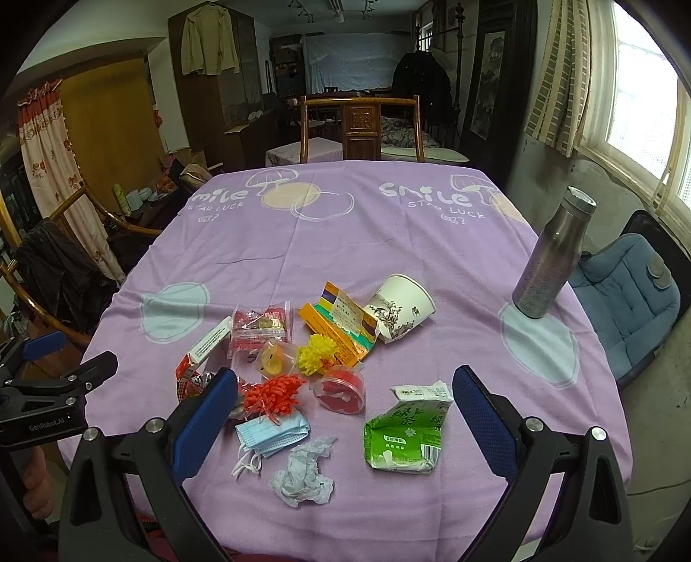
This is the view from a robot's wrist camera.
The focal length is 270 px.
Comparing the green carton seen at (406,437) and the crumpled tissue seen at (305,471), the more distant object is the green carton.
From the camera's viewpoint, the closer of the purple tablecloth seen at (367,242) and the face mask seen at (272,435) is the face mask.
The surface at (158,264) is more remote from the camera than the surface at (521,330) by 14.6 cm.
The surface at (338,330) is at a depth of 33.1 cm.
